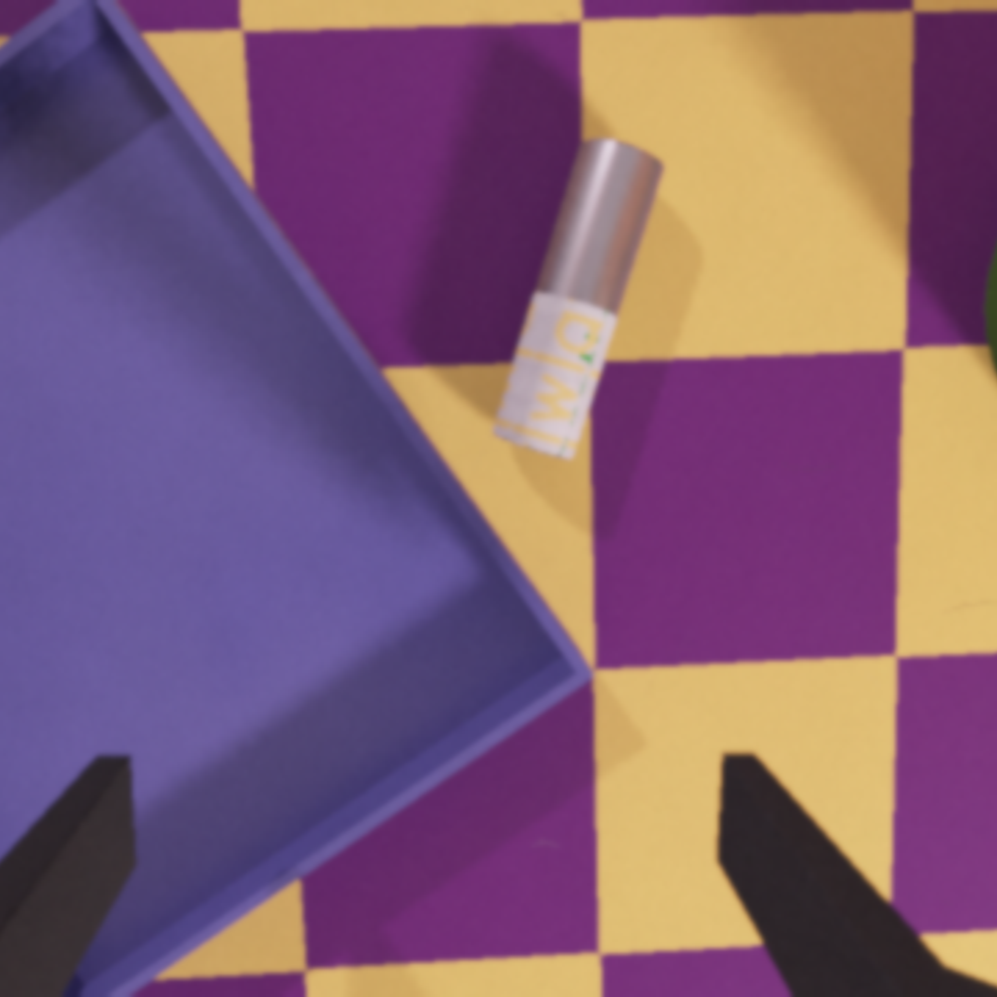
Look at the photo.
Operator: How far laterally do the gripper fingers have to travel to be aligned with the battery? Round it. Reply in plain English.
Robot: 1 in to the right to line up with the battery.
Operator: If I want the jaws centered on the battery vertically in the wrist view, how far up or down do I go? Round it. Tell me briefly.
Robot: Go 3 in up.
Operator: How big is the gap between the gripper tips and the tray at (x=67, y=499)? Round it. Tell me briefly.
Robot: 3 in in a straight line.
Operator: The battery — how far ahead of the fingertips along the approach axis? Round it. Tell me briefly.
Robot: Something like 1 in.
